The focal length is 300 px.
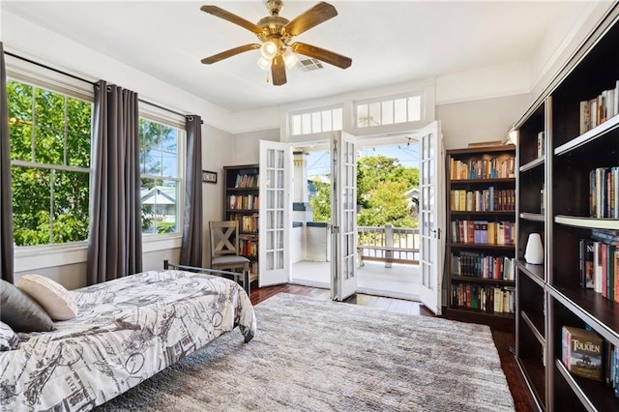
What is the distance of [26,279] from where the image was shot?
178cm

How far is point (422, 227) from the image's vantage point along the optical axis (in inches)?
147

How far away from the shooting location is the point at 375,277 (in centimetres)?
517

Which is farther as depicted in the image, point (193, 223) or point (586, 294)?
point (193, 223)

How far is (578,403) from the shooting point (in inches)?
61.6

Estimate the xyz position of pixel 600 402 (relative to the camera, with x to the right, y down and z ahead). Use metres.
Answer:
(1.18, 0.80, 1.20)

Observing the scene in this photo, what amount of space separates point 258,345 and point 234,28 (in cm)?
281

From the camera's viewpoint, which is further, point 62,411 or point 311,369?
point 311,369

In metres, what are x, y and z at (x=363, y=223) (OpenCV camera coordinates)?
(1.47, 0.49, 8.07)

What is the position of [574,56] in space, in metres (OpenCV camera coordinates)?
(1.15, -0.65, 1.28)

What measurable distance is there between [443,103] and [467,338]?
8.80 ft

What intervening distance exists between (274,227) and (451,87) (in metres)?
3.07

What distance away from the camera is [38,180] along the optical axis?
2.78 metres

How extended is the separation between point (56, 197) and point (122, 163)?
2.17 feet

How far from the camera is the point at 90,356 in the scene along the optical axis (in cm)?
151

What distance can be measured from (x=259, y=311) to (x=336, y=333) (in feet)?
3.22

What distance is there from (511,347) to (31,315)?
3.41 metres

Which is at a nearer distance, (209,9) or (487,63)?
(209,9)

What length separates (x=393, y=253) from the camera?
5957 millimetres

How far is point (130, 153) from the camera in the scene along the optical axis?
324 cm

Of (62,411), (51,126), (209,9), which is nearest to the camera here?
(62,411)

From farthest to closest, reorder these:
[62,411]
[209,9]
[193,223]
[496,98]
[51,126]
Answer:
[193,223], [496,98], [51,126], [209,9], [62,411]

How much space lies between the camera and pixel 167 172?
4113 mm
